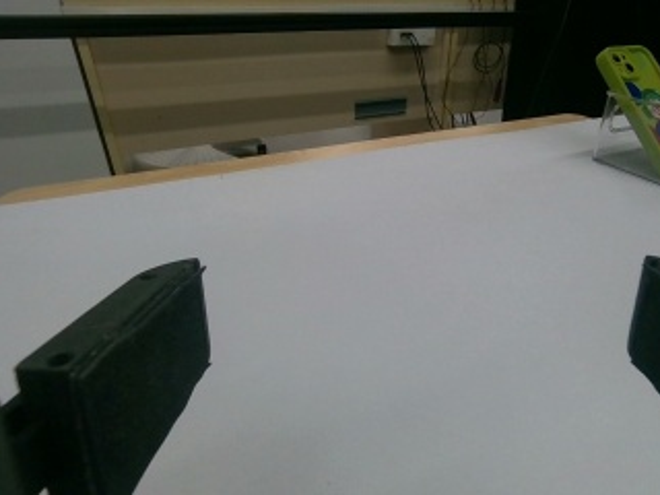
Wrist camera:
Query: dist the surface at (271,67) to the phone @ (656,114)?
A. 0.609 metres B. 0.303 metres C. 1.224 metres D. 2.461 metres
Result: C.
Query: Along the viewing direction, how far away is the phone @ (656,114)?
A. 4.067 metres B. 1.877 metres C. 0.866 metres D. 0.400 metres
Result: D.
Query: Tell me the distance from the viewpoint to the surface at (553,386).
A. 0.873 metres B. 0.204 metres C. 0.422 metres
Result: B.
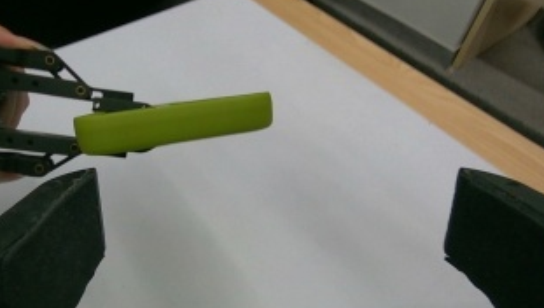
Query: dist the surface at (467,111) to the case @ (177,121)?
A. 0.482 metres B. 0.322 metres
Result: A.
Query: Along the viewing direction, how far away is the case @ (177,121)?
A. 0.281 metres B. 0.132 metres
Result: B.
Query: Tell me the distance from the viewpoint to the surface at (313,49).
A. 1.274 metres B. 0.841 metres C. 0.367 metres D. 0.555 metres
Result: D.
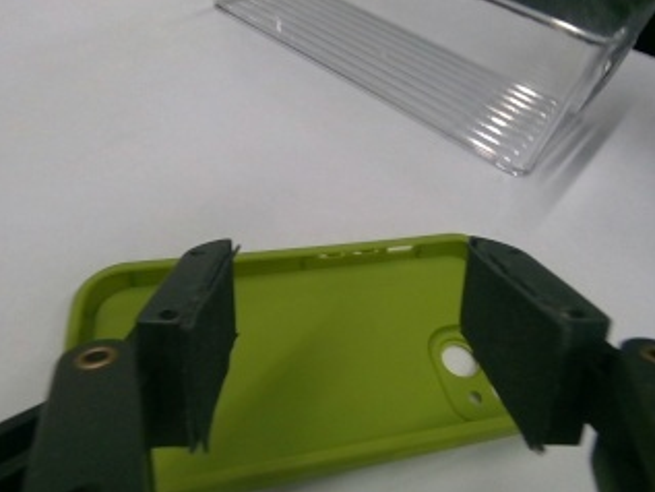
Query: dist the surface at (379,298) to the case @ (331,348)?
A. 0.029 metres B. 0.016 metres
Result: A.
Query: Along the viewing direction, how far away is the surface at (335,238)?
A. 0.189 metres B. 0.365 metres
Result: A.
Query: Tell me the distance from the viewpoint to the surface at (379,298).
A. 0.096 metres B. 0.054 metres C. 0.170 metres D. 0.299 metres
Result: C.
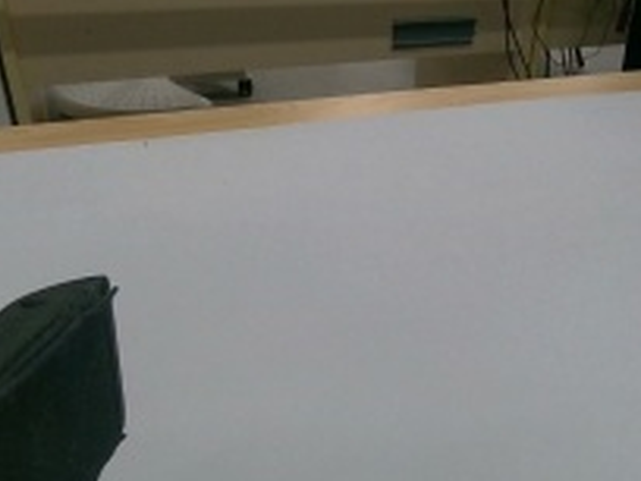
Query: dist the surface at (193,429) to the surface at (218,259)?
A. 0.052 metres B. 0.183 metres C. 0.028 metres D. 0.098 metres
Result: D.
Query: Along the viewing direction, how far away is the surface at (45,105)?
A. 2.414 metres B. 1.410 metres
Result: B.
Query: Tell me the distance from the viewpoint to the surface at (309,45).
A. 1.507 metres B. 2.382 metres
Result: A.
